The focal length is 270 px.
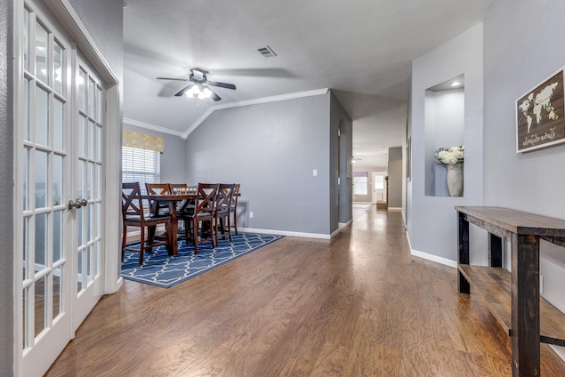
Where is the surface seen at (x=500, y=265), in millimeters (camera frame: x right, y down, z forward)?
(1733, 612, 2113)

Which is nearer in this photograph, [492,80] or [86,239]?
[86,239]

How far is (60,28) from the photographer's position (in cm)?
144

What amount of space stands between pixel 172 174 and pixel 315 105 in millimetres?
3362

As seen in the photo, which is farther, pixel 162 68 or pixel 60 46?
pixel 162 68

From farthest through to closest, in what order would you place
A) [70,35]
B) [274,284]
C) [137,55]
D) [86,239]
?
1. [137,55]
2. [274,284]
3. [86,239]
4. [70,35]

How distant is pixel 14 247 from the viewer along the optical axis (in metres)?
1.04

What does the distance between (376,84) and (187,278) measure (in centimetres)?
396

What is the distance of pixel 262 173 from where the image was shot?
5.08m

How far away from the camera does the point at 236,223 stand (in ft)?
16.3

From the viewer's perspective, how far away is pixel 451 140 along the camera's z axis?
10.6 feet

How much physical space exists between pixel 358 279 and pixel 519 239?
1.54 meters

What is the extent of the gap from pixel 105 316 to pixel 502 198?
10.5 ft

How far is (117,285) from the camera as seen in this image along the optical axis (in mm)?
2233

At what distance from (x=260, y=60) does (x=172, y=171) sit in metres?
3.27

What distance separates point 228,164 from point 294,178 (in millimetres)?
1494

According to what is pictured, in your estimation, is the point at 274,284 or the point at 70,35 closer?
the point at 70,35

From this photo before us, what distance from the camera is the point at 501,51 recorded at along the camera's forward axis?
226cm

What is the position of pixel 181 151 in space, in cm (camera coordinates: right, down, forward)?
(-227, -83, 593)

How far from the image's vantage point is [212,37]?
3043 millimetres

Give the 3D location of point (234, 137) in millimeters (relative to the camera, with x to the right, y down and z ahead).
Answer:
(-973, -1036, 5372)

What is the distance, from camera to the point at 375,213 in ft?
29.0

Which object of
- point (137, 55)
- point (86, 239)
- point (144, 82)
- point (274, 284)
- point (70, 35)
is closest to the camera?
point (70, 35)
